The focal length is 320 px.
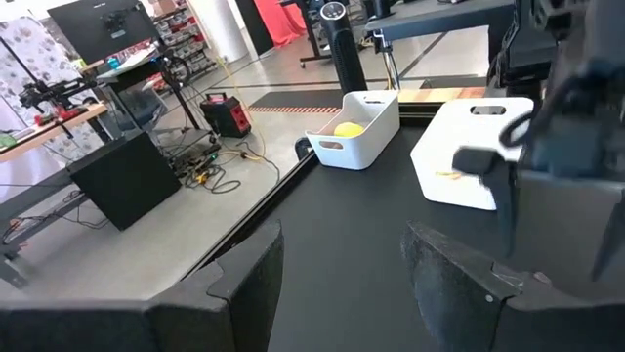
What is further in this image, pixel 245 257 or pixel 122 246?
pixel 122 246

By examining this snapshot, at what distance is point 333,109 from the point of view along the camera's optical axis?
3.169 meters

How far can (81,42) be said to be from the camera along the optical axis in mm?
2599

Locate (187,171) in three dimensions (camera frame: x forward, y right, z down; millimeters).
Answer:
(2997, -1209, -73)

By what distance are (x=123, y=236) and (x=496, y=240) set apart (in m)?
2.680

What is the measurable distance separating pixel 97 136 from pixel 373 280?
10.501 feet

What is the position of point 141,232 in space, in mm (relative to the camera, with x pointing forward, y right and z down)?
(2404, -1333, 404)

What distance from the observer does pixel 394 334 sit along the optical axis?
35.2cm

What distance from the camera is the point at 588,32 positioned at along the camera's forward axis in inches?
8.15

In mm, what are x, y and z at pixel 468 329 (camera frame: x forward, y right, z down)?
(73, 35, 35)

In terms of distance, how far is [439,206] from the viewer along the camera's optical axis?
1.601 feet

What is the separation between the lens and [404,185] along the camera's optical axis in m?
0.554

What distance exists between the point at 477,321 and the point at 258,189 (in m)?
2.356

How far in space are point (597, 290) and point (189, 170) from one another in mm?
3054

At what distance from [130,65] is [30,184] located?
1.284m

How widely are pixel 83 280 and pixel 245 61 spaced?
15.132ft

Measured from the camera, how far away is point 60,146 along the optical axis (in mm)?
2709

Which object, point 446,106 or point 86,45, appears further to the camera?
point 86,45

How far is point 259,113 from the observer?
3.692 metres

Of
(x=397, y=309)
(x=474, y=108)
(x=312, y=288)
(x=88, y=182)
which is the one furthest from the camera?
(x=88, y=182)

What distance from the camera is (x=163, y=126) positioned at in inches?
145.68

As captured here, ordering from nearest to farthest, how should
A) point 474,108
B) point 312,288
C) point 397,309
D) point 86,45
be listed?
point 397,309 < point 312,288 < point 474,108 < point 86,45
